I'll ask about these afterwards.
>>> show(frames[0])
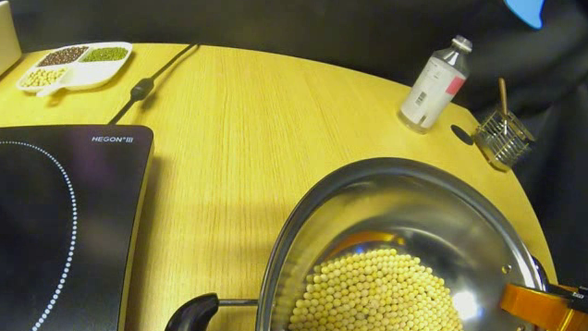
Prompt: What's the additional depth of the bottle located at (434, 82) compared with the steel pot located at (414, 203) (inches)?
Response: 5.5

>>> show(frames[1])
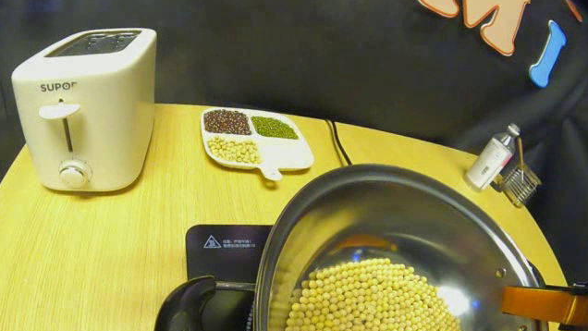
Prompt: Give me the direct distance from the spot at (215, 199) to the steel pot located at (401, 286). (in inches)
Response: 8.4

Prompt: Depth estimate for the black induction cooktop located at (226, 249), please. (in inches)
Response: 8.2

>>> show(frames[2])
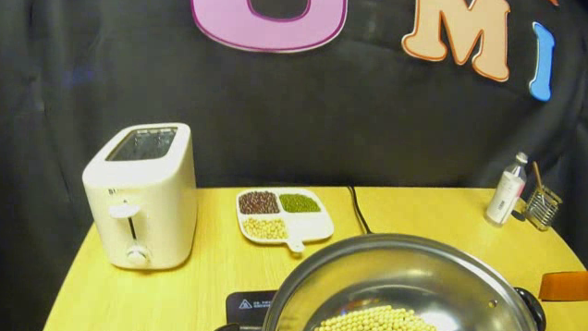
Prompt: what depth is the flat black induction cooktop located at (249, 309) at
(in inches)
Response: 10.3

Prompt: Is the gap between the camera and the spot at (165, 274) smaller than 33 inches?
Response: Yes

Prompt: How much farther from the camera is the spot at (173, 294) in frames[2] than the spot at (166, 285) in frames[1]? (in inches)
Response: 3.8

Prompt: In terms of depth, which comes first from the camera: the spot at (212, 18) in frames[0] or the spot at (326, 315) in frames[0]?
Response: spot at (326, 315) in frames[0]

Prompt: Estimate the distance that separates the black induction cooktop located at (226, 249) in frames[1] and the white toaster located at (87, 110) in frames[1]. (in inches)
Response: 7.1

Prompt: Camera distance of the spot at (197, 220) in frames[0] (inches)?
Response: 8.4

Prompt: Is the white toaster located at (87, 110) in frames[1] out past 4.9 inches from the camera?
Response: Yes

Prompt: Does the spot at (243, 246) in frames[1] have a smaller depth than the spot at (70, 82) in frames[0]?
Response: Yes

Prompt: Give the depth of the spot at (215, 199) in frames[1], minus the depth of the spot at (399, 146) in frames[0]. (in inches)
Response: -2.8

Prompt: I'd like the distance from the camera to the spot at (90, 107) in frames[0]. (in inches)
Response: 10.8

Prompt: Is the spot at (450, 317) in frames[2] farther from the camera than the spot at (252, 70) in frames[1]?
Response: No

